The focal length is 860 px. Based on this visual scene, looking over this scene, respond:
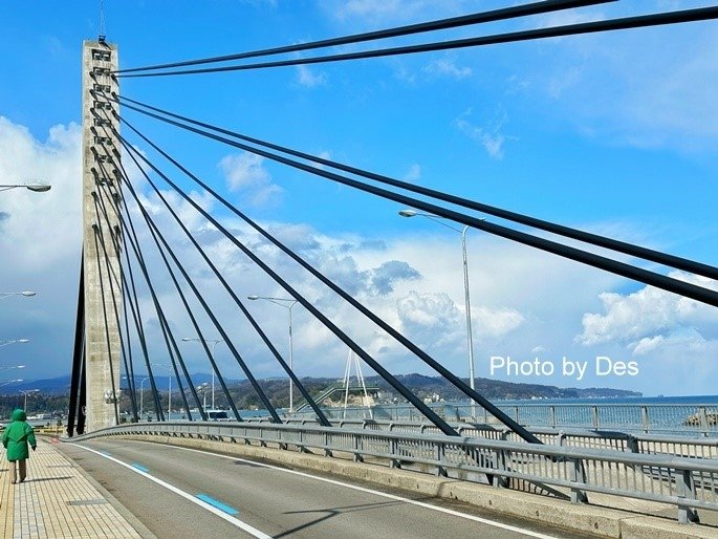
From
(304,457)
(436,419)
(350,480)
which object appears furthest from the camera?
(304,457)

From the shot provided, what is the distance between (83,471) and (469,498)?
10.2 meters

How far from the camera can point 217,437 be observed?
89.0ft

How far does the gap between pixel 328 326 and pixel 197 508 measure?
15.7ft

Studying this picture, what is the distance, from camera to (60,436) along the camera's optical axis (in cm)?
6600

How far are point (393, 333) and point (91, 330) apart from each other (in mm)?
33734

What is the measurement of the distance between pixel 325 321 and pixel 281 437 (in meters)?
5.83

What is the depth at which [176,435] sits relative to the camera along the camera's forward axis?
3203cm

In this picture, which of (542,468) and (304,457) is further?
(304,457)

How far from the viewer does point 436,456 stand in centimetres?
1405

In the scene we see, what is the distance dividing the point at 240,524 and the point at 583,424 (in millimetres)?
15277

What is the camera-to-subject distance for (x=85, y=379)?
4781cm

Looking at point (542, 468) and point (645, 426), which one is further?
point (645, 426)

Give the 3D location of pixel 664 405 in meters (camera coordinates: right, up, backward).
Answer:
(7.55, -3.36, -21.36)

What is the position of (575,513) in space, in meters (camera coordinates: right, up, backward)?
(2.45, -2.75, -9.75)

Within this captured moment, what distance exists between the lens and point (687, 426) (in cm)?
2131

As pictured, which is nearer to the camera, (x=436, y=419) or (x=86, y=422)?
(x=436, y=419)

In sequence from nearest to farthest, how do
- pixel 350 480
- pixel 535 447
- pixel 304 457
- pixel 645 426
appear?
pixel 535 447 < pixel 350 480 < pixel 304 457 < pixel 645 426

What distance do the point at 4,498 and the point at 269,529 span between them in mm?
5435

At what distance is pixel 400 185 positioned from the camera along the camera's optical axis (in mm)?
13078

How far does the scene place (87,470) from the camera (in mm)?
19812

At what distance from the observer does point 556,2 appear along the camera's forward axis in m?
8.30

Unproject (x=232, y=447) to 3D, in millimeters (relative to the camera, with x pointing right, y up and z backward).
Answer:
(-3517, -4927, -23938)
